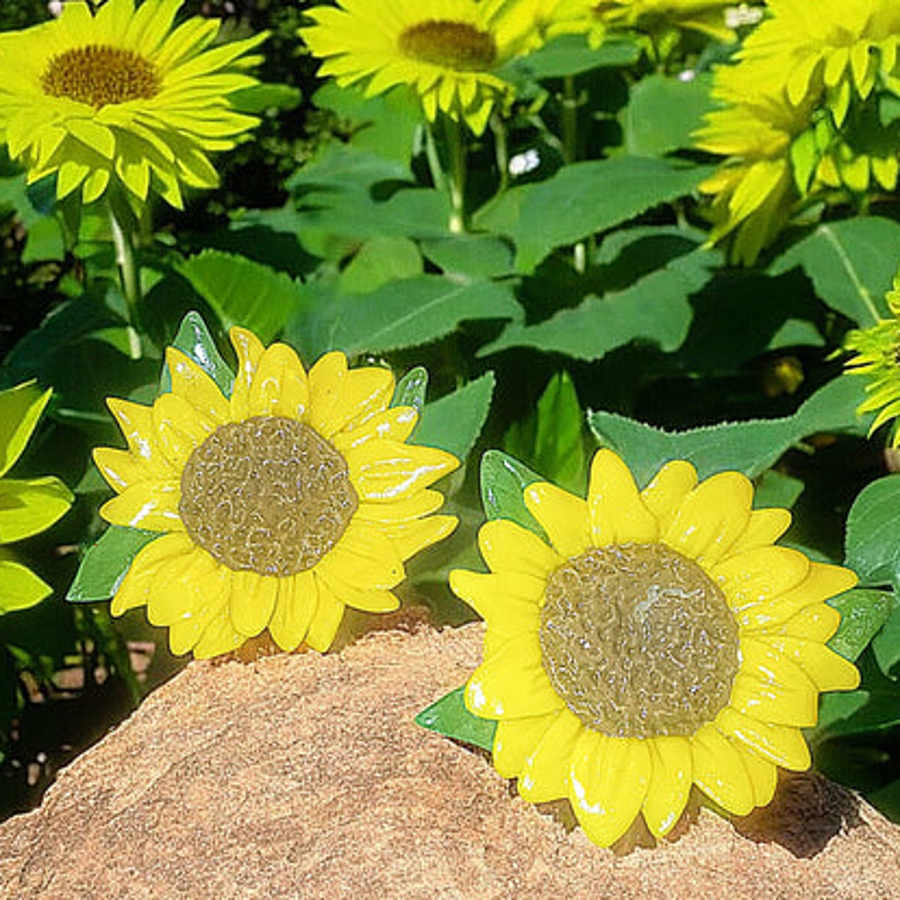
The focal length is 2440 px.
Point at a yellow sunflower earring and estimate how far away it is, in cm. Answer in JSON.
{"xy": [646, 646], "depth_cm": 19.5}
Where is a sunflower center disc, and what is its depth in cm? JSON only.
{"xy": [638, 642], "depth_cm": 19.5}
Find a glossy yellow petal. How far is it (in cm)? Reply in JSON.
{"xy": [607, 783], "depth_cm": 19.3}
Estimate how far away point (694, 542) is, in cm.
20.0
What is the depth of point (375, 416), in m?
0.222
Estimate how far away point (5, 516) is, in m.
0.241
